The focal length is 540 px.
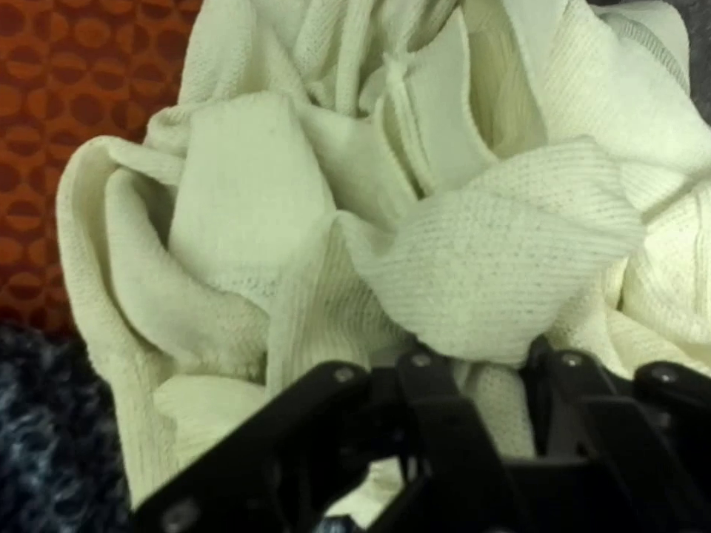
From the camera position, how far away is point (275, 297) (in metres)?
0.173

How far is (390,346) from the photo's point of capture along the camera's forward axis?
0.553ft

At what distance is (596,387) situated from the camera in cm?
11.5

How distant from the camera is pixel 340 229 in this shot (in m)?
0.166

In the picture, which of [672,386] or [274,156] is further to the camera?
[274,156]

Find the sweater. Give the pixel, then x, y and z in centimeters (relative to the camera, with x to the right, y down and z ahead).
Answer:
[507,252], at (3.8, -0.3, 13.4)

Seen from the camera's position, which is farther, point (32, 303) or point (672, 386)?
point (32, 303)

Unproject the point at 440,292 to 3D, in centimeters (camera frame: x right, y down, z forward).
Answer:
(2.2, 0.7, 13.8)

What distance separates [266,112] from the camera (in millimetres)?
188

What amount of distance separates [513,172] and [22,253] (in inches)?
7.78

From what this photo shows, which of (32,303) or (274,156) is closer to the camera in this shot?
(274,156)

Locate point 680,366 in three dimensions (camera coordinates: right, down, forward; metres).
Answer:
(0.072, 0.022, 0.120)

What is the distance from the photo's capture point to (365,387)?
0.390 feet

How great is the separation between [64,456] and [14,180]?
0.110 metres

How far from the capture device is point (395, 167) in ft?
0.621

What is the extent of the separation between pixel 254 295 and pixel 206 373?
0.123 feet

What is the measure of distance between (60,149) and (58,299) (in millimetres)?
62

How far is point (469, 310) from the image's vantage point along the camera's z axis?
0.448 feet
